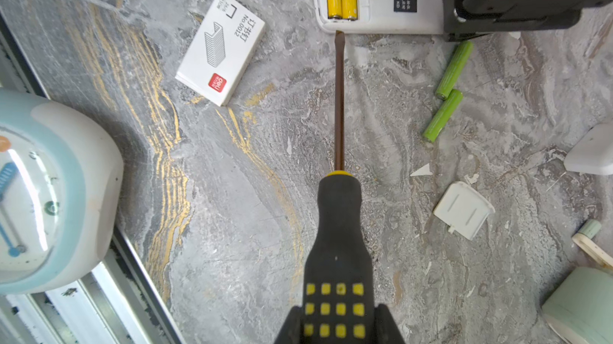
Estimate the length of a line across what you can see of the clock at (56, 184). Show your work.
Real span ≈ 9.7 cm
Endpoints: (56, 102), (56, 287)
Span in pixels = 287 - 102 = 185 px
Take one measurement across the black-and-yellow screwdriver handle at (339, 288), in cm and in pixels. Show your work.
Real span ≈ 2.0 cm
Endpoints: (303, 288), (372, 288)
Span in pixels = 372 - 303 = 69 px
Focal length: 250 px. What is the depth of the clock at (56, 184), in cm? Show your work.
Distance = focal length · real span / span in pixels = 250 · 9.7 / 185 = 13.1 cm
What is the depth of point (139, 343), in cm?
18.8
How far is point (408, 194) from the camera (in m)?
0.214
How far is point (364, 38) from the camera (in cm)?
18.8
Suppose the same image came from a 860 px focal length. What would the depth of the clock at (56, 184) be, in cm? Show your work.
Distance = focal length · real span / span in pixels = 860 · 9.7 / 185 = 45.1 cm
